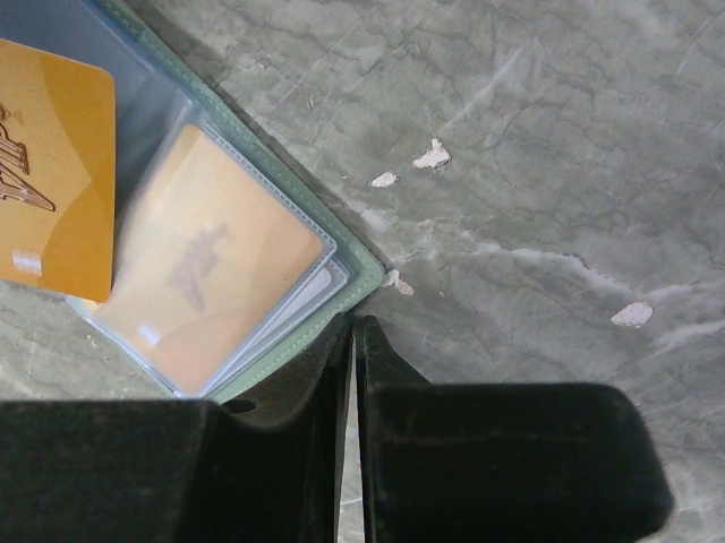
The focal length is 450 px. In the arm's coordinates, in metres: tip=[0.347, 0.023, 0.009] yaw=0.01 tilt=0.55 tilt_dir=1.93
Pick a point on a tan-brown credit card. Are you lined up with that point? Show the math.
Tan-brown credit card: pixel (57, 98)
Spot straight below the gripper: (363, 316)
Offset right in the image ≈ -0.073 m
Offset up in the image ≈ 0.070 m
Image right, in the arm's axes = (cos(yaw), sin(yaw)) = (cos(0.01), sin(0.01)) = (1.000, 0.010)
Image up, in the arm's axes = (-sin(yaw), cos(yaw)) = (-0.010, 1.000)
Move = offset right × image right + offset up × image up = -0.073 × (1.000, 0.010) + 0.070 × (-0.010, 1.000) = (-0.074, 0.069) m
Target = tip + move = (0.347, 0.023) + (-0.074, 0.069) = (0.273, 0.092) m
Length of the move = √((-0.074)² + 0.069²) = 0.101 m
Lined up (within 0.02 m)? 0.101 ≥ 0.02, so no
